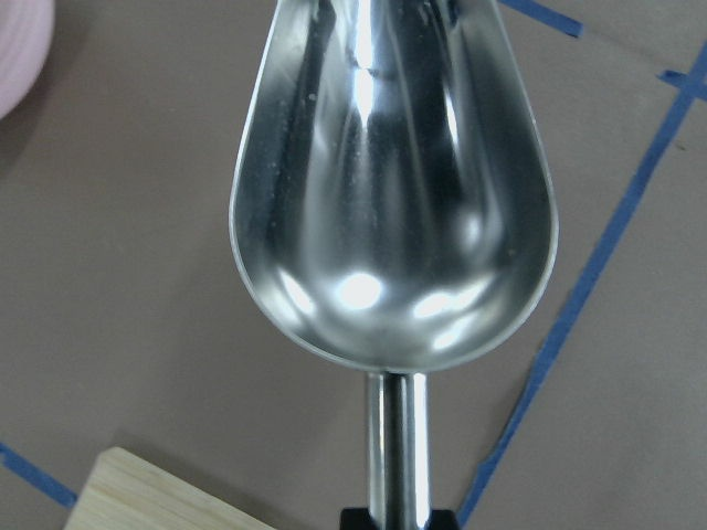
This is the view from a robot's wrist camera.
Operator: which one closer to camera, point (72, 472) or point (324, 287)?
Robot: Point (324, 287)
